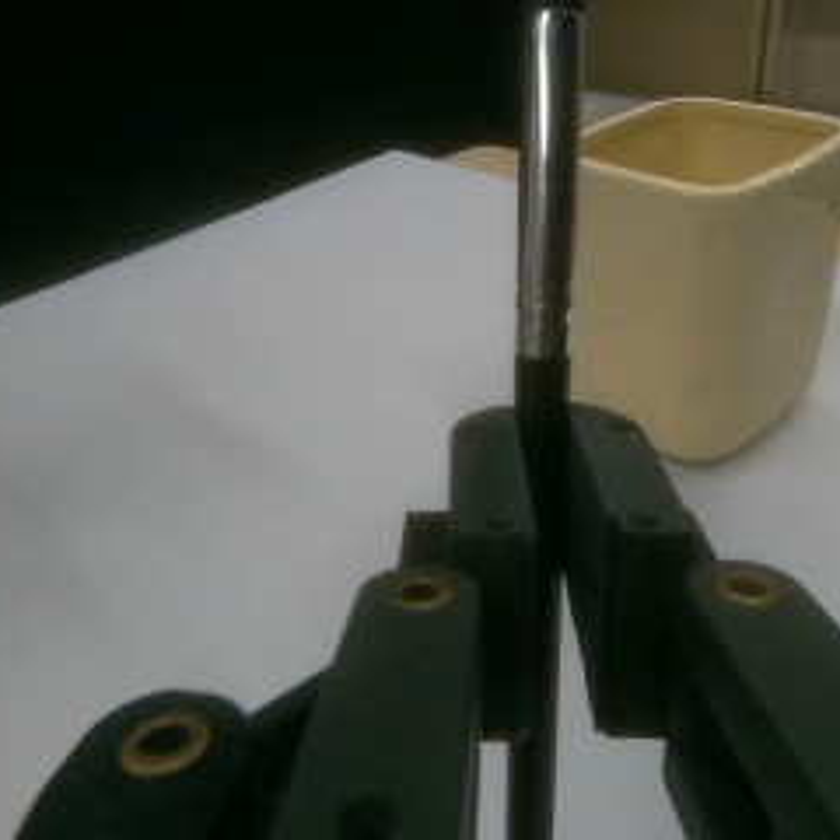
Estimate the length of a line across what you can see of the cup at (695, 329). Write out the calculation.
Actual span: about 13.6 cm
Edge pixels: (677, 460), (728, 103)
Span in the image = sqrt((728 - 677)^2 + (460 - 103)^2) = 361 px
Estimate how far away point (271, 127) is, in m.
0.77
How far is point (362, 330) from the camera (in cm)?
39.9
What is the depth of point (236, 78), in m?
0.73
